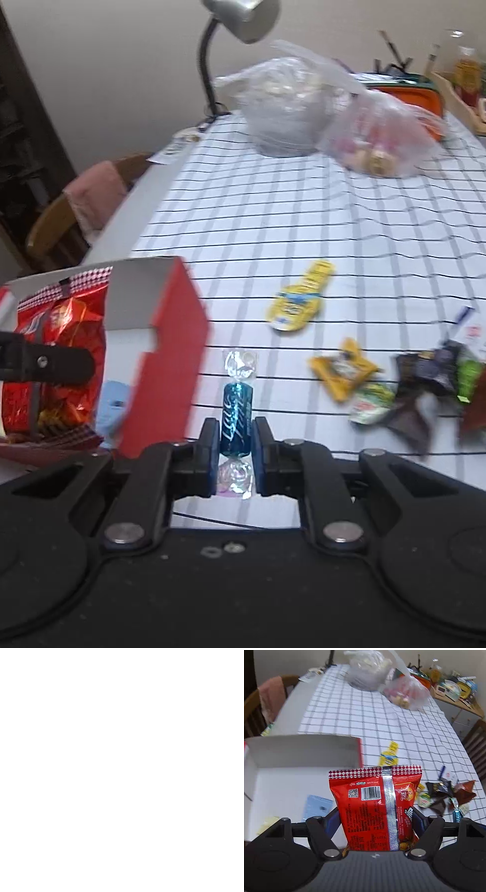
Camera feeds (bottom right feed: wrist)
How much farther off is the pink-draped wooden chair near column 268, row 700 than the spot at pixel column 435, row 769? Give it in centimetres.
13.7 cm
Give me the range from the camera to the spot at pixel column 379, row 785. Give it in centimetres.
13.6 cm
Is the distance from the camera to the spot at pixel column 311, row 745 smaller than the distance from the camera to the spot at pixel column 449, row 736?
yep
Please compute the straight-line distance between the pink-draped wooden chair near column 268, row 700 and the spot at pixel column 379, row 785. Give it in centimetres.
78.2 cm
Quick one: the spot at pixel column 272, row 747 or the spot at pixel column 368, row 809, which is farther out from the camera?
the spot at pixel column 272, row 747
